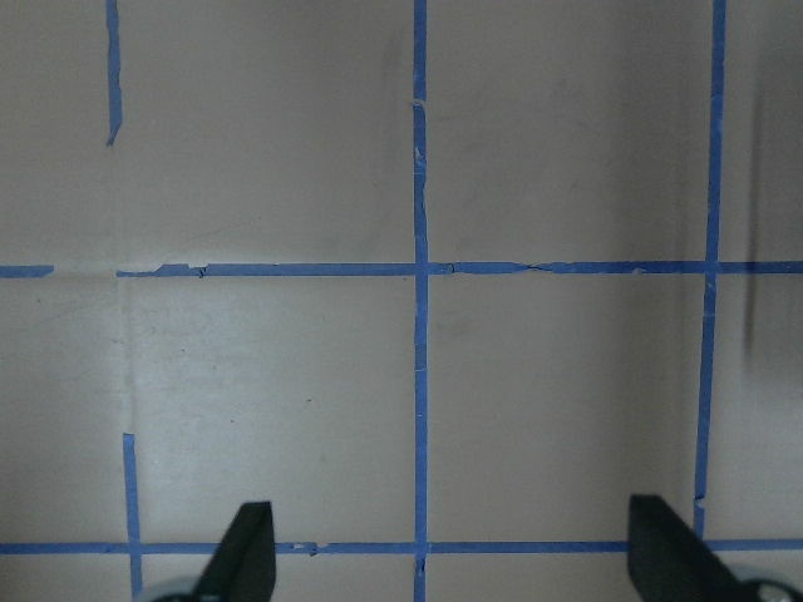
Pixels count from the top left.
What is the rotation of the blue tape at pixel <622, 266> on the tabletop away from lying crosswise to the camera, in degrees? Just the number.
0
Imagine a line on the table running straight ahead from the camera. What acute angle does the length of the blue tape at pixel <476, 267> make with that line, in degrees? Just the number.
88
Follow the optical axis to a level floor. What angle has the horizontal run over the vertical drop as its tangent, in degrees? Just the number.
6
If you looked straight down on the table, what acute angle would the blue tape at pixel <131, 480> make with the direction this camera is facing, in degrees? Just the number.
2
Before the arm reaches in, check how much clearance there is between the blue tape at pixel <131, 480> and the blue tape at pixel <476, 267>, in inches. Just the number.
11
